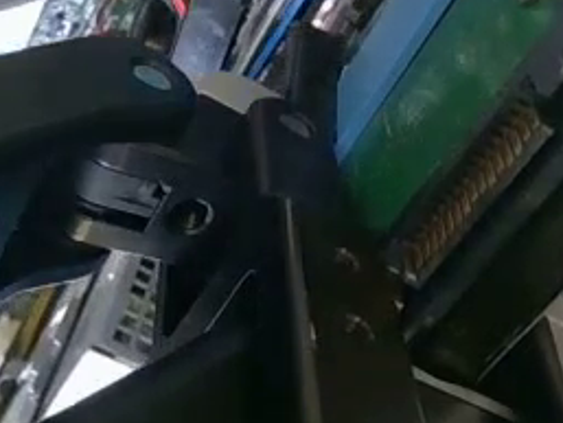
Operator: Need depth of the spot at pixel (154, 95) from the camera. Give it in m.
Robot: 0.107 meters
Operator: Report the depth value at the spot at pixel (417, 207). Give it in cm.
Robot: 10.4 centimeters
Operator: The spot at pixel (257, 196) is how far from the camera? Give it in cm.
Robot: 10.1 centimeters
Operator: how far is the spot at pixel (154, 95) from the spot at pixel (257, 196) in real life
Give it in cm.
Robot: 1.9 centimeters
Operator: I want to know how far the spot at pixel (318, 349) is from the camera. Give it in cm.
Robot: 8.0 centimeters
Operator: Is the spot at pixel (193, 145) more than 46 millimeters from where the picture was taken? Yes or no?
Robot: yes
